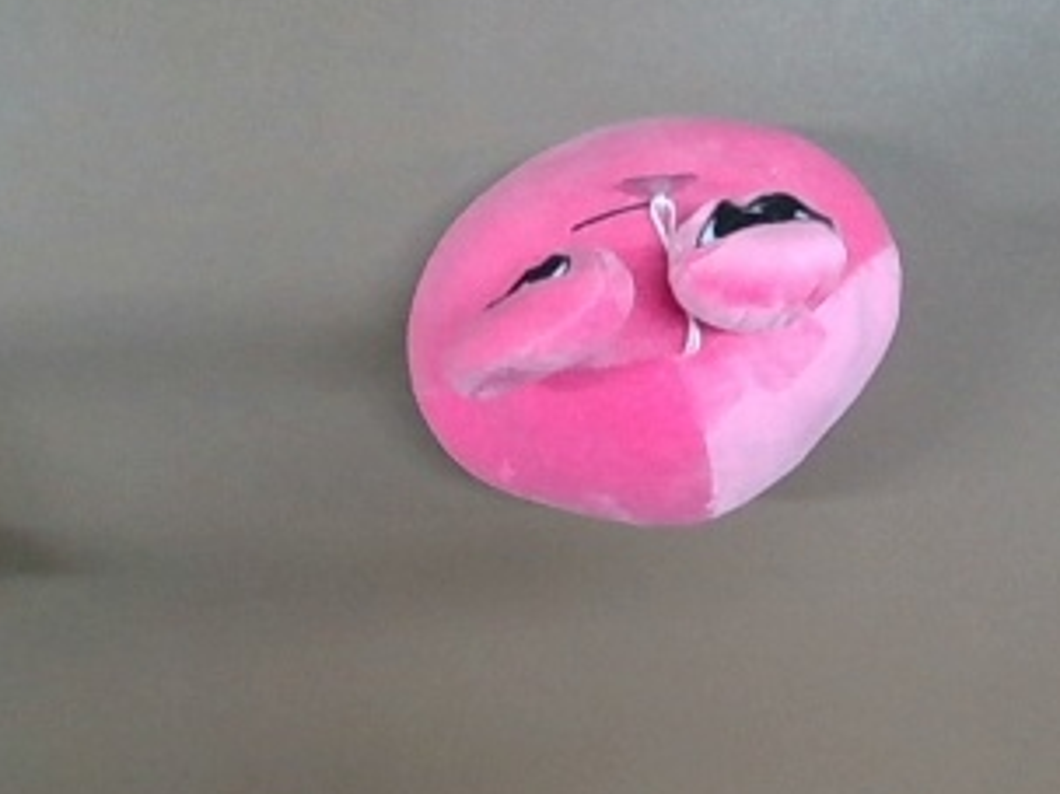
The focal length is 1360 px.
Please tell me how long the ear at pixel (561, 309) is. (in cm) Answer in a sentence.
From one end to the other, the ear at pixel (561, 309) is roughly 6.4 centimetres.

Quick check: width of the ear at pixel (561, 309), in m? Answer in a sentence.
The ear at pixel (561, 309) measures 0.030 metres across.

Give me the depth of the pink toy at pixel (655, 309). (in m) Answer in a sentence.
The camera sees the pink toy at pixel (655, 309) at a depth of 0.434 metres.

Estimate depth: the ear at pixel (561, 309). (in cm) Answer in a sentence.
The ear at pixel (561, 309) has a depth from the camera of 40.4 centimetres.

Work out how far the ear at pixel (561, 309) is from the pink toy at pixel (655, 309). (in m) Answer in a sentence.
The distance from the ear at pixel (561, 309) to the pink toy at pixel (655, 309) is 0.042 metres.

